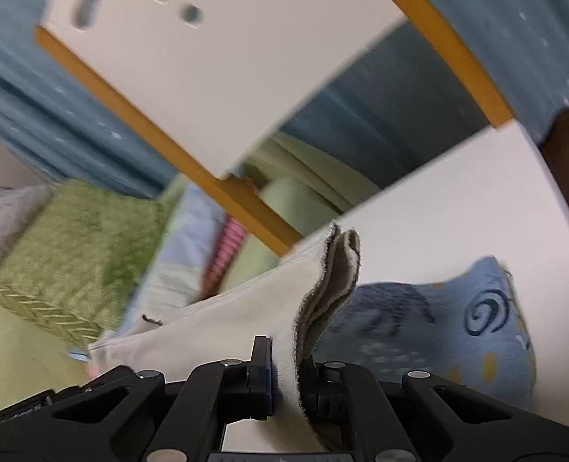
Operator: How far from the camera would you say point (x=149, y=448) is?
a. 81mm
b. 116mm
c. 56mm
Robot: c
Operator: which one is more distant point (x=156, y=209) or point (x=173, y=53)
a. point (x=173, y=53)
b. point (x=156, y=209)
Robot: b
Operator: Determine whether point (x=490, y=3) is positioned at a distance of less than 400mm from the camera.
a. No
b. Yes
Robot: a
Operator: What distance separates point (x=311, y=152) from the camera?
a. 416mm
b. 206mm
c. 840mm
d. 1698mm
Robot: c
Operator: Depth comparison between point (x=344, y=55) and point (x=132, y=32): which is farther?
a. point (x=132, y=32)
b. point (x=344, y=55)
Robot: a
